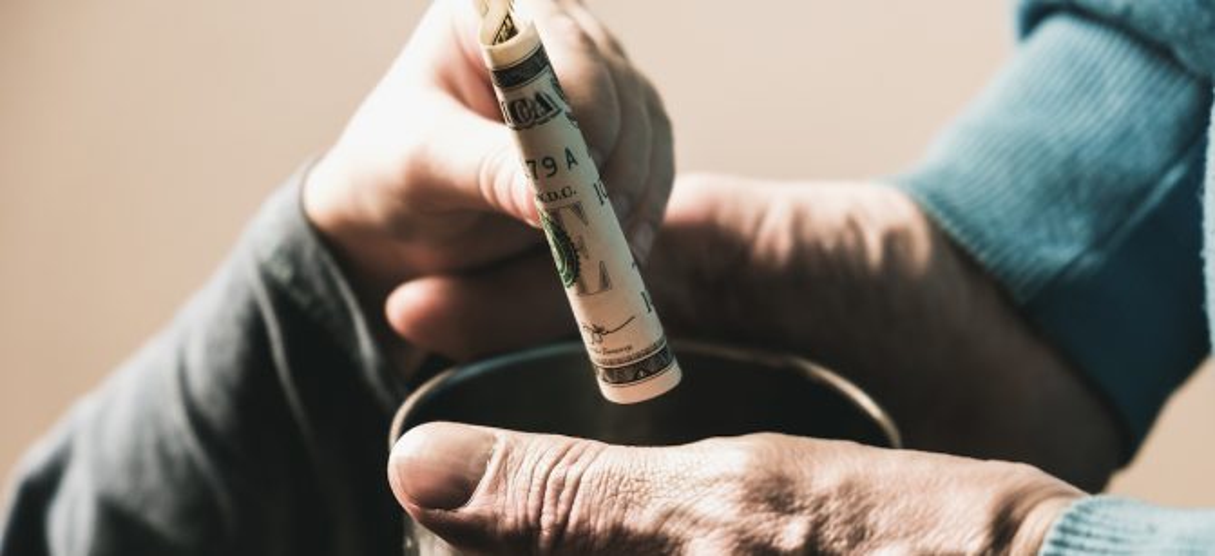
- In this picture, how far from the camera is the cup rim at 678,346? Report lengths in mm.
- 378 mm.
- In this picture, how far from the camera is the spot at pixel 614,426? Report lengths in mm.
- 392 mm.
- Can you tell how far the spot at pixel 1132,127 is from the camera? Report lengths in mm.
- 467 mm.
